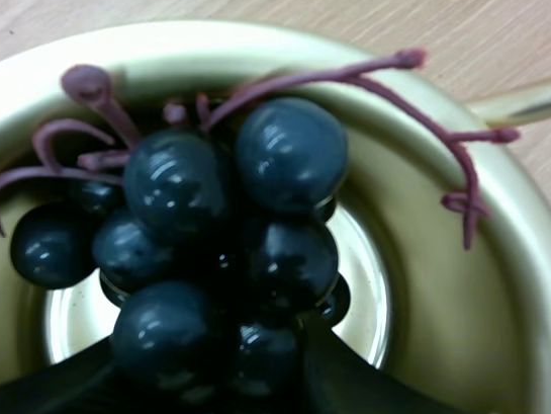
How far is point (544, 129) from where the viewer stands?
150 millimetres

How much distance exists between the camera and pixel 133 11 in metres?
0.13

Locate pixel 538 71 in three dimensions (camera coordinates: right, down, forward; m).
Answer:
(0.099, -0.051, 0.145)

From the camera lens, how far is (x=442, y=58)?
14.0 centimetres

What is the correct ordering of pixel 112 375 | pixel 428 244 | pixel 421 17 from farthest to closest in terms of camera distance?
pixel 421 17, pixel 428 244, pixel 112 375

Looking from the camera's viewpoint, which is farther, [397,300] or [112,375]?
[397,300]

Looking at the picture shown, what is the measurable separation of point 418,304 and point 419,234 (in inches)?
1.14

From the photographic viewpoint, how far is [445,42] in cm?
13.9

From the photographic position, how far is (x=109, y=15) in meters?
0.12

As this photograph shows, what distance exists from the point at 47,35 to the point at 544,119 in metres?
0.18

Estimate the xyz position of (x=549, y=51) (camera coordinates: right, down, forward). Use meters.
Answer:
(0.102, -0.058, 0.144)

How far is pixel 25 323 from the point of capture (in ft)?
0.41

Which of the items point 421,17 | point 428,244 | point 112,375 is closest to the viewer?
point 112,375

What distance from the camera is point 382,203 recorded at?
12.3 centimetres

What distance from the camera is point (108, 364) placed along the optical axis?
0.08 m

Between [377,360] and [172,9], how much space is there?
0.14 meters

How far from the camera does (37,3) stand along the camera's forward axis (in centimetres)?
12.2

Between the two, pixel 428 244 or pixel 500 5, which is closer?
pixel 428 244

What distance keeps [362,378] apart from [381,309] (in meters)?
0.08

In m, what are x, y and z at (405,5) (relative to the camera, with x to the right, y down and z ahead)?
(0.045, -0.070, 0.136)

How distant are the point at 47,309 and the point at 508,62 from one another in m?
0.18

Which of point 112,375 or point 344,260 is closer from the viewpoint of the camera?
point 112,375
